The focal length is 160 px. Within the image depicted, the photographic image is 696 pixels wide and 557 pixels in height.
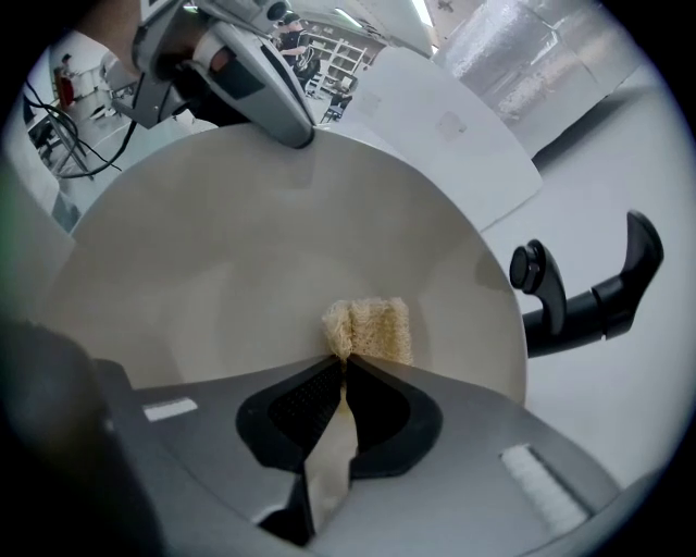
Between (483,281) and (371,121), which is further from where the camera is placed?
(371,121)

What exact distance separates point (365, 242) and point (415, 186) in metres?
0.059

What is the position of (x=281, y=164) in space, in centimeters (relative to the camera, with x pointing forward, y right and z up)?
(11.6, -5.3, 8.9)

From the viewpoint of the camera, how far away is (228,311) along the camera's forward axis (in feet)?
0.338

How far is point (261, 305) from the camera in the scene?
10.8 centimetres

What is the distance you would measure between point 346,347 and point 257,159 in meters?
0.163

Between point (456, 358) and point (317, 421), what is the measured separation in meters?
0.104

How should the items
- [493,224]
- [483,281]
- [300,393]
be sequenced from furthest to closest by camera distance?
[493,224] → [483,281] → [300,393]

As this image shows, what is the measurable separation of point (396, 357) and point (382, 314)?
3.5 centimetres

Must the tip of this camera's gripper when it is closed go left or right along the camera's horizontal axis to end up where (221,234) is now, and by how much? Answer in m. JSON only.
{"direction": "left", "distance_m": 0.093}

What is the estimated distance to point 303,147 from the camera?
4.33 inches

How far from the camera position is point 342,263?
122mm

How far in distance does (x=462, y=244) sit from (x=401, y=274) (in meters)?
0.050

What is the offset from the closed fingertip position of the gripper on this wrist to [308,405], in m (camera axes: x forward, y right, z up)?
(-0.036, -0.012, -0.016)

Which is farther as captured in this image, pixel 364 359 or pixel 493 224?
pixel 493 224

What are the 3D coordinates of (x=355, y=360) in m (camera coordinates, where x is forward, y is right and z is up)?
(0.099, 0.007, -0.058)

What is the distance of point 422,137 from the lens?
308mm

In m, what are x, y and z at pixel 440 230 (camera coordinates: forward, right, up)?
(0.108, 0.071, 0.031)

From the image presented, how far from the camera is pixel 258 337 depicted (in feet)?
0.338

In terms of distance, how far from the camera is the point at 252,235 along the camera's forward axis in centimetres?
11.6

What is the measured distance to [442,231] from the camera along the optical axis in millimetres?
108

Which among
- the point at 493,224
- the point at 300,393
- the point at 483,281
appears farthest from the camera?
the point at 493,224

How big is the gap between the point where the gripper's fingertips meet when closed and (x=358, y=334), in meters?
0.022

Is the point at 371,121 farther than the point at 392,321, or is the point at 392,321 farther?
the point at 371,121

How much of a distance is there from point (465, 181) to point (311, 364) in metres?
0.487

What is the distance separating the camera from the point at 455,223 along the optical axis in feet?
0.336

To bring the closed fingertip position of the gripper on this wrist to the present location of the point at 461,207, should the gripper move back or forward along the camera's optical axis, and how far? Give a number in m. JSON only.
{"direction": "forward", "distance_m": 0.258}
